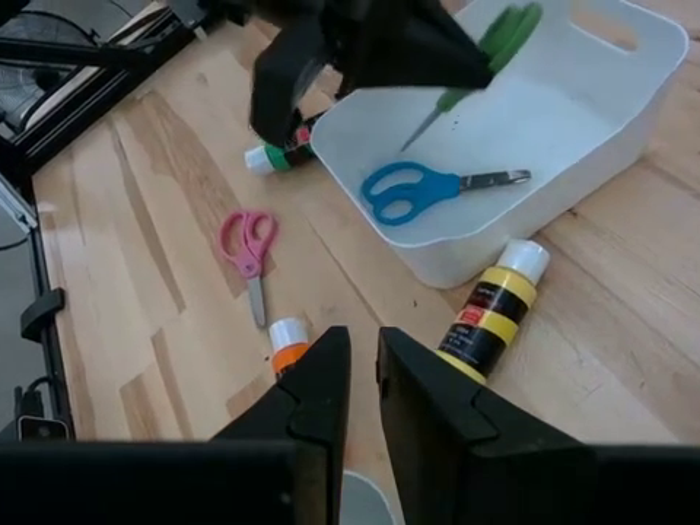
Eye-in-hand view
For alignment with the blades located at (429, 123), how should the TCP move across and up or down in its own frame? 7.7 centimeters right; 2.9 centimeters up.
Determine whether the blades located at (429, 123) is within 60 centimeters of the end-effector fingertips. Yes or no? Yes.
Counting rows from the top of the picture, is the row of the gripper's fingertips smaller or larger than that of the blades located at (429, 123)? Larger.
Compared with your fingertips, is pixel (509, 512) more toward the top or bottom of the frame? Bottom.
